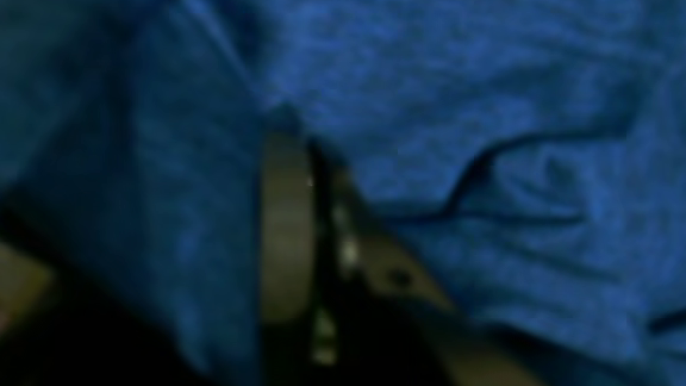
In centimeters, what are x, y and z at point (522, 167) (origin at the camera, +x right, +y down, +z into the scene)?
(3.1, -0.4, 12.1)

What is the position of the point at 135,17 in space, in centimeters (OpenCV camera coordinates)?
(-3.0, -2.5, 9.1)

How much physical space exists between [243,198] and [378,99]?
0.030 m

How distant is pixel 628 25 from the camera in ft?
0.403

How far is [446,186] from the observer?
0.118 meters

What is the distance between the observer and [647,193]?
0.437 feet

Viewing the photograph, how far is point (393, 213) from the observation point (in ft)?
0.381

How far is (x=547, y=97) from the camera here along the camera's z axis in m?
0.121

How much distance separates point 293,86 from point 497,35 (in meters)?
0.036

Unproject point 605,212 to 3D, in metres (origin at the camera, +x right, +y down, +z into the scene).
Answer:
(0.049, 0.004, 0.130)

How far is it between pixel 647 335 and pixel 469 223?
0.051 metres

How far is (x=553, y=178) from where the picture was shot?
124 mm

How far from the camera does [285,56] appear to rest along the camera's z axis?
102 millimetres

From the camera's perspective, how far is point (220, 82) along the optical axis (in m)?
0.097

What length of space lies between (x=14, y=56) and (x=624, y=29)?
0.102 m

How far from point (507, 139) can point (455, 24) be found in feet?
0.076

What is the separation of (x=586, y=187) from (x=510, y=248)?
18 mm

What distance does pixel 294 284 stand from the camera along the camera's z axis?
0.309 feet
